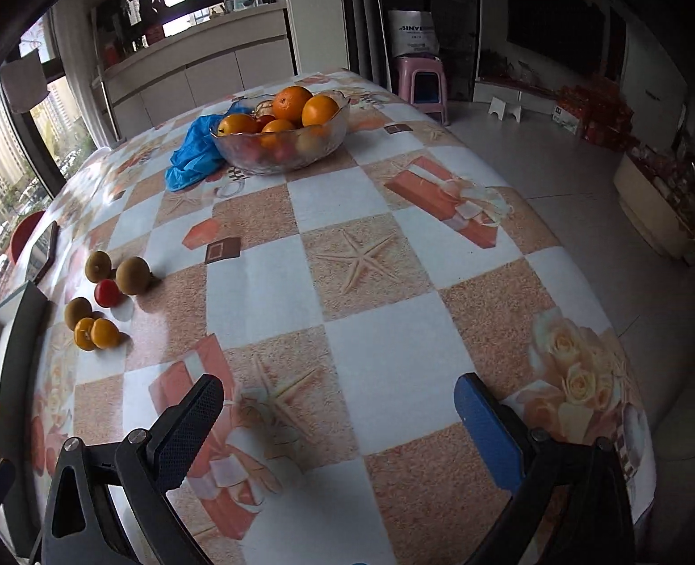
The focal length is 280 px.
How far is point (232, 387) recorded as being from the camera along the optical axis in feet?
0.380

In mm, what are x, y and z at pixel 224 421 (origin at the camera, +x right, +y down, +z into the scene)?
(-57, 64, 106)

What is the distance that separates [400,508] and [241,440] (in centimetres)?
7.5

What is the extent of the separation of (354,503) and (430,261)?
12.9cm

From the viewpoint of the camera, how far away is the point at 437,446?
0.096m

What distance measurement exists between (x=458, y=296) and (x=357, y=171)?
132 millimetres

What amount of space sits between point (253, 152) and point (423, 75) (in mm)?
1609

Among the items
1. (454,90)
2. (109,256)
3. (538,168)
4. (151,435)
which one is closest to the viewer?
(151,435)

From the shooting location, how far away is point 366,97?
0.315 metres

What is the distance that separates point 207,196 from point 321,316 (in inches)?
6.33

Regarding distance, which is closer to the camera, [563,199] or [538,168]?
[563,199]

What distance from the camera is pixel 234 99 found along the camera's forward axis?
418 millimetres

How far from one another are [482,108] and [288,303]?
2.447 meters

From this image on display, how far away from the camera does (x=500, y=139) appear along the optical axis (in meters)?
1.418

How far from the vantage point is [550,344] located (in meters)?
0.113

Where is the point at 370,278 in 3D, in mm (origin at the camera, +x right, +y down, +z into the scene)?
(12, -2, 148)

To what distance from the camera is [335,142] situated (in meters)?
0.208

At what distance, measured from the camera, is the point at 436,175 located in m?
0.196

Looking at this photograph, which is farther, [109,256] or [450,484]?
[109,256]

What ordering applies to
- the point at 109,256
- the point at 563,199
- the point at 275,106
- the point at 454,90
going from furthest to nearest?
the point at 454,90, the point at 563,199, the point at 275,106, the point at 109,256

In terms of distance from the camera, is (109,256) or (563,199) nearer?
(109,256)

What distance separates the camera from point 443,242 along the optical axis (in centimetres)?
15.8

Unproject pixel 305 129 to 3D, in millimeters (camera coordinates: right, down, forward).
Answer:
(-29, -111, 176)
